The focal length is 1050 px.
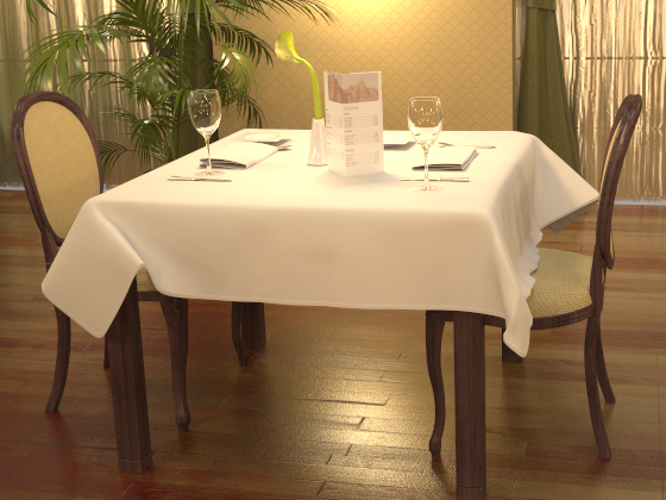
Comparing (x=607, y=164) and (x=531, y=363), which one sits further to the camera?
(x=531, y=363)

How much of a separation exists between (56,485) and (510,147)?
5.21ft

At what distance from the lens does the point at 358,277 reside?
8.24 ft

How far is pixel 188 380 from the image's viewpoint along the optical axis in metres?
3.50

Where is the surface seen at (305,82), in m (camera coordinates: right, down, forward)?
(-0.15, -0.91, 5.72)

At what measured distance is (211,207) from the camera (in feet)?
8.47

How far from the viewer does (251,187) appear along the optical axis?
2739 mm

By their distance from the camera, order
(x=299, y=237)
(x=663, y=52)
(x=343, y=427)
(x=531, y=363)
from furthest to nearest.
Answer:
(x=663, y=52) → (x=531, y=363) → (x=343, y=427) → (x=299, y=237)

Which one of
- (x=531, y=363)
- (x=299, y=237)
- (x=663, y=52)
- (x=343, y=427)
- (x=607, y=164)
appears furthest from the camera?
(x=663, y=52)

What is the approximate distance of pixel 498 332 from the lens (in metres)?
3.77

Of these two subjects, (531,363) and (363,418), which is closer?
(363,418)

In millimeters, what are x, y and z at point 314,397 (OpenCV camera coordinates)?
(-55, 454, 3317)

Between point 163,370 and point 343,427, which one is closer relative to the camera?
point 343,427

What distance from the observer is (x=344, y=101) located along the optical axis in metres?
2.77

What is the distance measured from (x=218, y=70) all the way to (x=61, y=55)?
98cm

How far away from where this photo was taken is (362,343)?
3740mm

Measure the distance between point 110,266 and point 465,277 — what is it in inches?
33.8

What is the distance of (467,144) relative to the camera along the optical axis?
10.6 ft

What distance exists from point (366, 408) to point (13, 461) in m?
1.00

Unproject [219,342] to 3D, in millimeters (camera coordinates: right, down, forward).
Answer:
(-402, 327, 3824)

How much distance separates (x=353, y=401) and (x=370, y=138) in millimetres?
882

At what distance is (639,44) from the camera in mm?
5354

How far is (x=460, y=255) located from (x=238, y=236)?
1.78ft
